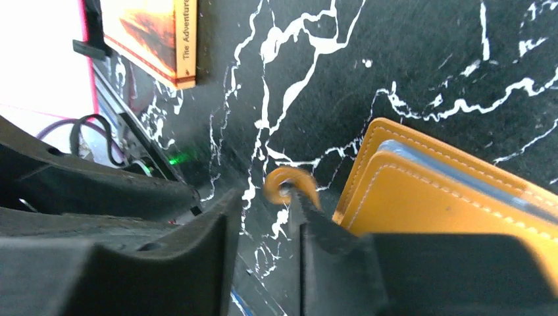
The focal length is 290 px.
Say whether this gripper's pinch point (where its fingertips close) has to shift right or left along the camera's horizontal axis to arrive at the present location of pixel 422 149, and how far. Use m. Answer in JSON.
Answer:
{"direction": "right", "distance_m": 0.064}

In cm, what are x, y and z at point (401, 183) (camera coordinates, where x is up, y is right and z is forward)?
(-0.8, 4.4, 10.3)

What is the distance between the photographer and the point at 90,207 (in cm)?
15.7

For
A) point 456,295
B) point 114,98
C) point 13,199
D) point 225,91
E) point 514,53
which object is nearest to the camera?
point 456,295

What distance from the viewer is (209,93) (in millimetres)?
211

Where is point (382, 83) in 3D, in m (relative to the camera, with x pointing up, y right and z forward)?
(0.033, 0.043, 0.120)

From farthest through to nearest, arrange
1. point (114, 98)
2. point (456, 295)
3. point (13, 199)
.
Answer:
point (114, 98), point (13, 199), point (456, 295)

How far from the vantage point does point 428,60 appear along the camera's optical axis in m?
0.105

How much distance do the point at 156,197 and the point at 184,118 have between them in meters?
0.105

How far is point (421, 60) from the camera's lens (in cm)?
10.7

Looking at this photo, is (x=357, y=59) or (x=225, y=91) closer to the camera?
(x=357, y=59)

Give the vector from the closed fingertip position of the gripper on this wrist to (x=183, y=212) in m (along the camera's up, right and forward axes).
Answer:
(-0.015, -0.052, 0.029)

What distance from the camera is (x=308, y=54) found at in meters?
0.140

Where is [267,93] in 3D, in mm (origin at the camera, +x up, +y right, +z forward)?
(40, -7, 169)

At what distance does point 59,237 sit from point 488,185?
161mm

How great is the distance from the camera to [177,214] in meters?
0.176

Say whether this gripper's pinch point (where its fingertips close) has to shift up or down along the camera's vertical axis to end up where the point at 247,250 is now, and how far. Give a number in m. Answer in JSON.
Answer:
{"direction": "down", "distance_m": 0.061}

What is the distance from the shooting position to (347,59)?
0.416 ft

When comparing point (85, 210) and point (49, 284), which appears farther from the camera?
point (85, 210)

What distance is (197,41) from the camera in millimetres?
199

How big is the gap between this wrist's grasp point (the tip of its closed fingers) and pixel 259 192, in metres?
0.061

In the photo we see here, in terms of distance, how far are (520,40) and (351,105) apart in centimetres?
6.2

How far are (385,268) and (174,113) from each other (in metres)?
0.252

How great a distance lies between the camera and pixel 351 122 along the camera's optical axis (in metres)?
0.136

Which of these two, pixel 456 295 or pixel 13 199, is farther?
pixel 13 199

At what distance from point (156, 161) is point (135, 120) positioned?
0.063m
